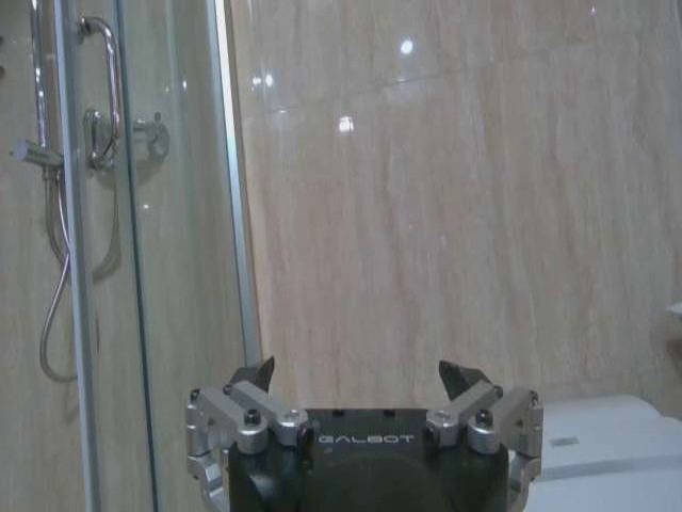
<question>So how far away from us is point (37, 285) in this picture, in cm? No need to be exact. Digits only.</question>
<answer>88</answer>
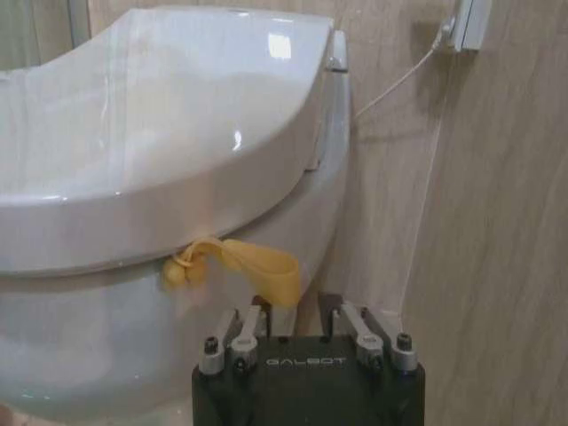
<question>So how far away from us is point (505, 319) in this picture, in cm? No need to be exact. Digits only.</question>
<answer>35</answer>
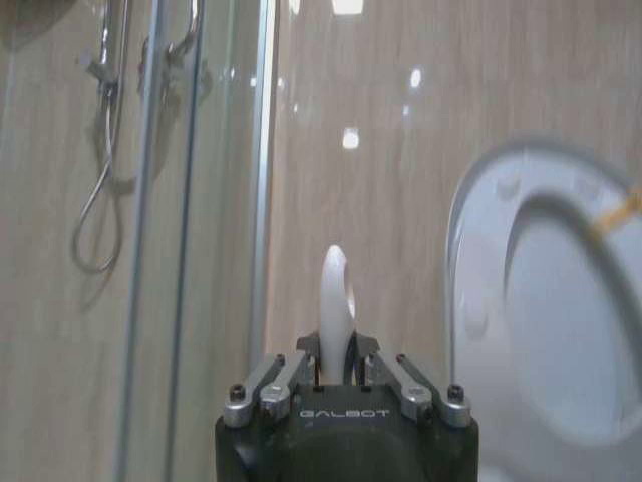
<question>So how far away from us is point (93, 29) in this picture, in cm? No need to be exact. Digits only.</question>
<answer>100</answer>
